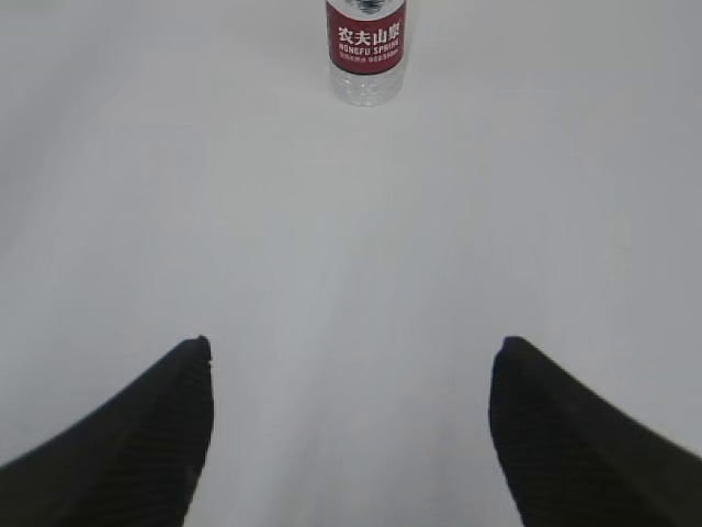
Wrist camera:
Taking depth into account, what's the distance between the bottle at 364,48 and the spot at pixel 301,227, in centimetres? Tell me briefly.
Close to 14.7 centimetres.

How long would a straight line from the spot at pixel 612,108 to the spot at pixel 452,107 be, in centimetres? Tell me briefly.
Close to 13.3 centimetres.

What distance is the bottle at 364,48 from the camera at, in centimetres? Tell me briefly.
Approximately 41.6 centimetres.

